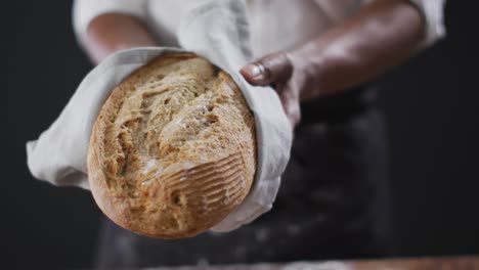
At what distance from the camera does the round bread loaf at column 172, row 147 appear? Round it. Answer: 1.2 metres
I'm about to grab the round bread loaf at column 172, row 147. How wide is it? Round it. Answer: 0.2 metres
